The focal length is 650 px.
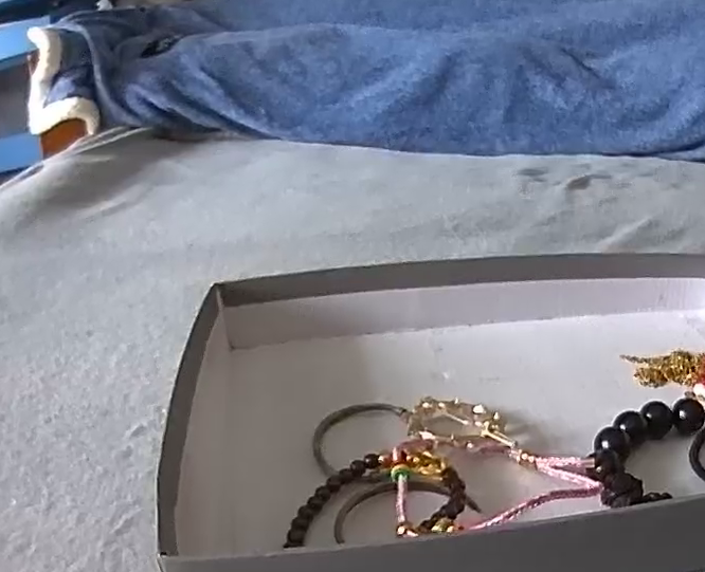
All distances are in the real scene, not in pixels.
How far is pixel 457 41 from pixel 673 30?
368 mm

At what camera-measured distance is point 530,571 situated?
0.156 meters

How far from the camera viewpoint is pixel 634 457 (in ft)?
0.741

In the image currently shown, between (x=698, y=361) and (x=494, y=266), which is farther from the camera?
(x=494, y=266)

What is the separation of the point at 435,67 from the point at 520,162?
245 mm

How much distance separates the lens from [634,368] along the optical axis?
288 mm

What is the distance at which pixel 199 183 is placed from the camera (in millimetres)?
697

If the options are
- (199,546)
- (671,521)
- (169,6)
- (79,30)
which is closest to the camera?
(671,521)

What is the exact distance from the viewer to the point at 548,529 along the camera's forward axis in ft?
0.490

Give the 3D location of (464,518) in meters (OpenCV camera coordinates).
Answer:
(0.037, 0.075, 0.201)

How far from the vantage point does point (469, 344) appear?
31.7 cm

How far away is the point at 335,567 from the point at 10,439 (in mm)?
187

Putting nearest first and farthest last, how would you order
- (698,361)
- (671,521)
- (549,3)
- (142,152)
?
(671,521)
(698,361)
(142,152)
(549,3)

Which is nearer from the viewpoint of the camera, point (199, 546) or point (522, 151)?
point (199, 546)

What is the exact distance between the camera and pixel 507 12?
1.065 m

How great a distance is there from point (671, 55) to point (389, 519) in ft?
3.269

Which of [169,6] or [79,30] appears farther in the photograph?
[169,6]

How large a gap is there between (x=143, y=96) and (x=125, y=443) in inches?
31.60

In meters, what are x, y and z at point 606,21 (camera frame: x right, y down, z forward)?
(0.411, -0.473, 0.995)

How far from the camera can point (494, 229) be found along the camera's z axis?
50.6 centimetres

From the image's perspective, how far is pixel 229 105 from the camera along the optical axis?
95.6 cm

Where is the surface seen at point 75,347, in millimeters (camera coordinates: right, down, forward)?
(-155, 28, 343)

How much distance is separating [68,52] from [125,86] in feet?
0.364
